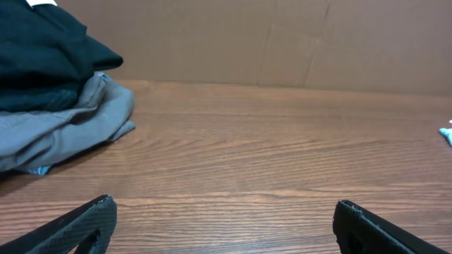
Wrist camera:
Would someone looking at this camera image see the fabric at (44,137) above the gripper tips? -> Yes.
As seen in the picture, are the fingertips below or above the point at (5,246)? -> The fingertips appear above the point at (5,246) in the picture.
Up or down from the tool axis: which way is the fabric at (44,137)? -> In the tool frame, pointing straight at the fabric at (44,137) requires the gripper to move down.
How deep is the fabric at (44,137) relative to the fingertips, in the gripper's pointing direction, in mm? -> Along where the gripper points, the separation between its tips and the fabric at (44,137) is 172 millimeters.
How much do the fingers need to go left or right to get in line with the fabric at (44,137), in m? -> I need to move sideways to line up with the fabric at (44,137), and the move is 0.222 meters to the left.
